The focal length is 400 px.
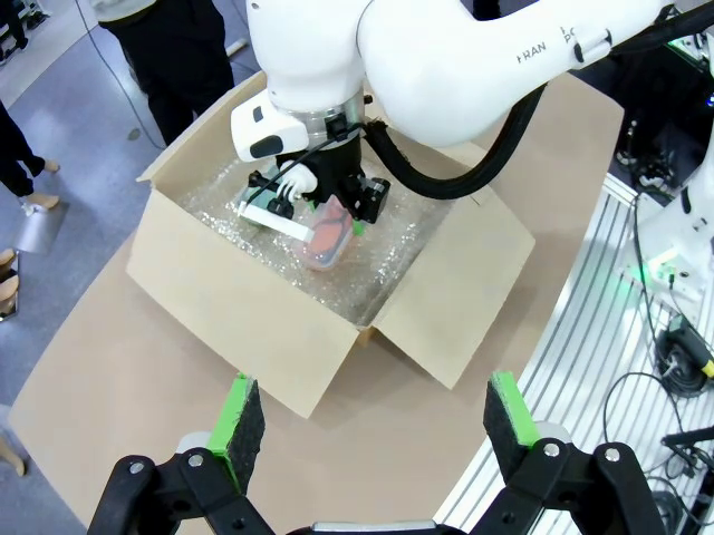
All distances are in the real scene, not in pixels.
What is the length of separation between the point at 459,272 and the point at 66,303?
178.0cm

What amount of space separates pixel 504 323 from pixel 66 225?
6.681 feet

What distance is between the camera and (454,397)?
1.602 ft

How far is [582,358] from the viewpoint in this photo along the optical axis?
2.132 feet

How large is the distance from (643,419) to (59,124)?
3.034 metres

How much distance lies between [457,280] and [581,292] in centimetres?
39.7

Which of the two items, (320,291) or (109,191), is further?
(109,191)

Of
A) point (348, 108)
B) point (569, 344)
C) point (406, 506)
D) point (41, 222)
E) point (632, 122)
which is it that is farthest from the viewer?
point (41, 222)

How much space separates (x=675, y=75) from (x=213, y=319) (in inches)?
74.59

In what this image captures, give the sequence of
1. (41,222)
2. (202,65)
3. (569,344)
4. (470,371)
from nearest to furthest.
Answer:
(470,371), (569,344), (202,65), (41,222)

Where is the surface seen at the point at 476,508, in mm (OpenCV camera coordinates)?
(187, 367, 541)

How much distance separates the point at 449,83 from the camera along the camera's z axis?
0.787ft

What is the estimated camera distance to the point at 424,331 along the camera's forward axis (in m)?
0.438

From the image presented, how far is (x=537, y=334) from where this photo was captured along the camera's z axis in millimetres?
517

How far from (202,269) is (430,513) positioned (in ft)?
1.353

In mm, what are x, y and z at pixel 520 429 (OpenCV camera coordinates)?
(46, 44, 102)

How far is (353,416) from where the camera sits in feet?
1.575

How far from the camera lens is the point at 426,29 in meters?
0.229

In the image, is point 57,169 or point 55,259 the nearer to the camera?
point 55,259

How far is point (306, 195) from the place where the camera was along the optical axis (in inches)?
16.24

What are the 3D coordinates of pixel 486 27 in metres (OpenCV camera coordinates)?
(0.085, -0.162, 0.222)

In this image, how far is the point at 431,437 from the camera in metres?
0.470
